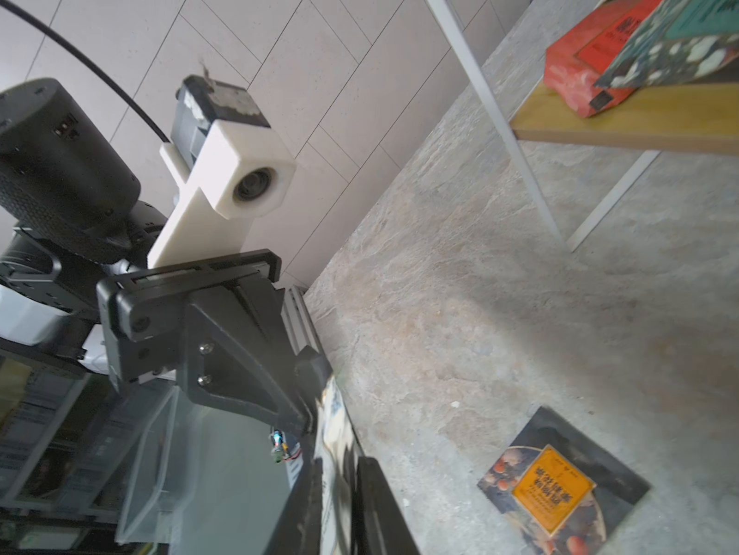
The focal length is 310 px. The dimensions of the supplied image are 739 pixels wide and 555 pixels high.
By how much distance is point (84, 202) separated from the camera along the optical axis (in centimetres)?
16.6

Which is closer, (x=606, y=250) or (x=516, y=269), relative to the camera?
(x=606, y=250)

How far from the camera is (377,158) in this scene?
2.351 ft

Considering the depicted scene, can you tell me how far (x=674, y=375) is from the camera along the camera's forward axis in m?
0.251

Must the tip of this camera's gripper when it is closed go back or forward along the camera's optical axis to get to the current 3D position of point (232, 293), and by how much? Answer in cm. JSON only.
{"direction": "forward", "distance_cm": 7.5}

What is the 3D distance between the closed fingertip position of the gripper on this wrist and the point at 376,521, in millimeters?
30

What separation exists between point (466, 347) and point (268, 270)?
257 mm

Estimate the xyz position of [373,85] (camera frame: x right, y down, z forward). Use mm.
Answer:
(4, -362, 655)

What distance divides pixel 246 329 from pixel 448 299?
12.49 inches

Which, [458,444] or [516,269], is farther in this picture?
[516,269]

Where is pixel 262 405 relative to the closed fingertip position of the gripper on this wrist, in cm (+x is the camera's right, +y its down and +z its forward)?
(-4.8, 0.8, 6.4)

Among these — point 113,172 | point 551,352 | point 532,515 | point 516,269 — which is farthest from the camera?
point 516,269

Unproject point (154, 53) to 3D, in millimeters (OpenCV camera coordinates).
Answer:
(-367, -353, 509)

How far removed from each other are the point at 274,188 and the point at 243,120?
29 millimetres

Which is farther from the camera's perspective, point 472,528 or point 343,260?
point 343,260

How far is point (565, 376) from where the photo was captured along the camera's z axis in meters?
0.295

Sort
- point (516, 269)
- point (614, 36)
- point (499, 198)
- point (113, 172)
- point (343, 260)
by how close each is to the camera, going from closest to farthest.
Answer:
point (113, 172) → point (614, 36) → point (516, 269) → point (499, 198) → point (343, 260)

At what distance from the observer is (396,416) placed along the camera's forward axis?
388mm

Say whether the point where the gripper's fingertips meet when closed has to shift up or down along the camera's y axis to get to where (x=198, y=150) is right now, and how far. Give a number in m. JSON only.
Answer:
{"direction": "up", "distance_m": 0.108}

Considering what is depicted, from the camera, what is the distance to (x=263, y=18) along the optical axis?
0.546m

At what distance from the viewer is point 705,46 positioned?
0.167m

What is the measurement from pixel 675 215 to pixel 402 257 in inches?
12.25

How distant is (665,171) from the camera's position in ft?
1.074

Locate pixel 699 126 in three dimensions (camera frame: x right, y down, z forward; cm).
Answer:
(15.0, -6.4, 16.3)

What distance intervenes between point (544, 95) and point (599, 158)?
7.44 inches

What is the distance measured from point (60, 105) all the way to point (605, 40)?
31.1 cm

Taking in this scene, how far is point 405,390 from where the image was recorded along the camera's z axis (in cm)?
39.9
